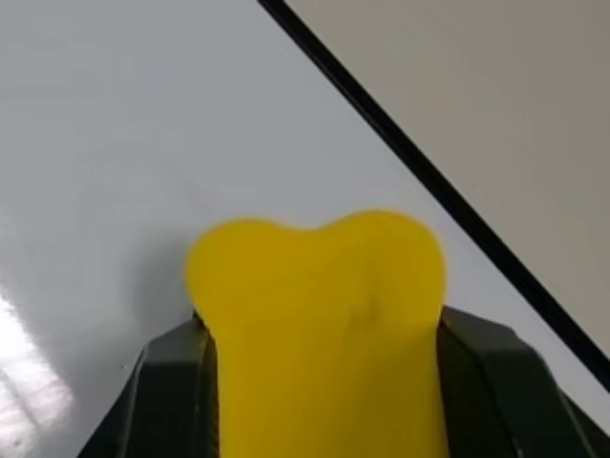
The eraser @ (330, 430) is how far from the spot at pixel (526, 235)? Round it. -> Approximately 0.06 metres
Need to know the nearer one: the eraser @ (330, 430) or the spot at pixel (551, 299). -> The eraser @ (330, 430)
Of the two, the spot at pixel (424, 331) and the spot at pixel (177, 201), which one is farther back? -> The spot at pixel (177, 201)
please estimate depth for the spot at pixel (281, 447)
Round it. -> Approximately 0.08 metres
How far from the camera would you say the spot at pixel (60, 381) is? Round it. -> Approximately 0.11 metres
